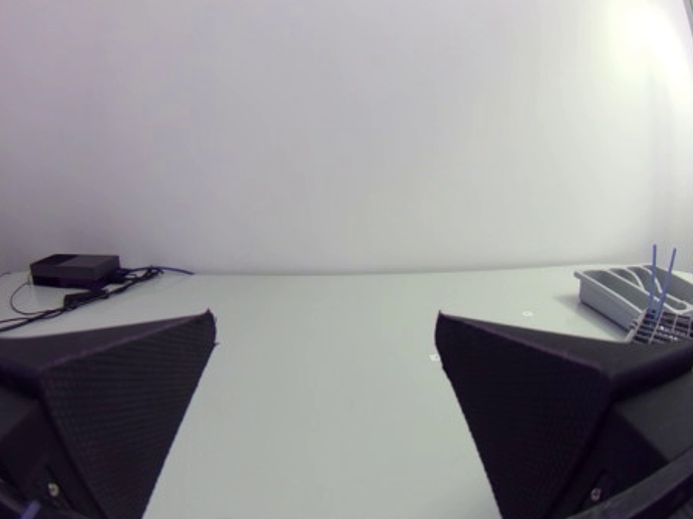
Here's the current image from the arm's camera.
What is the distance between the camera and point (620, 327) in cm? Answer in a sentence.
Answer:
In this image, the depth of point (620, 327) is roughly 46.6 cm.
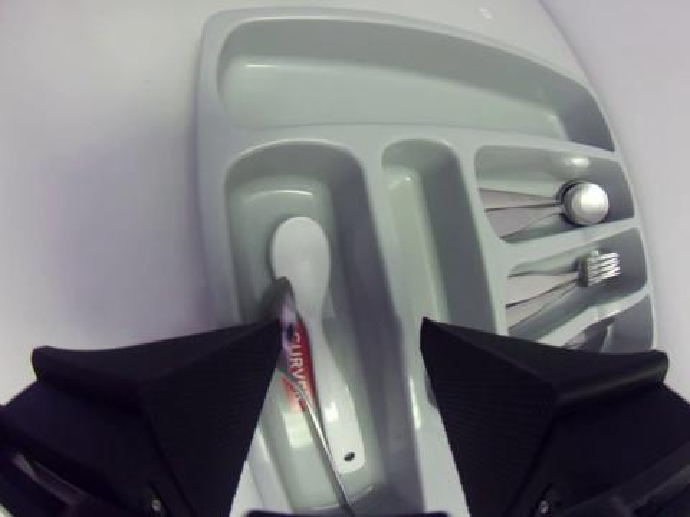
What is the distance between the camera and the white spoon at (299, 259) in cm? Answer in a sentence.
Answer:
In this image, the depth of the white spoon at (299, 259) is roughly 14.6 cm.
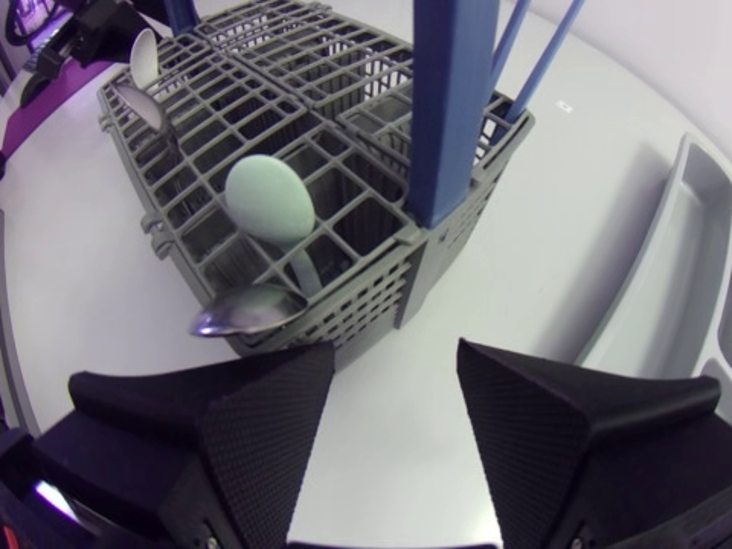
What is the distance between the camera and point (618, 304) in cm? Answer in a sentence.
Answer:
In this image, the depth of point (618, 304) is roughly 17.3 cm.
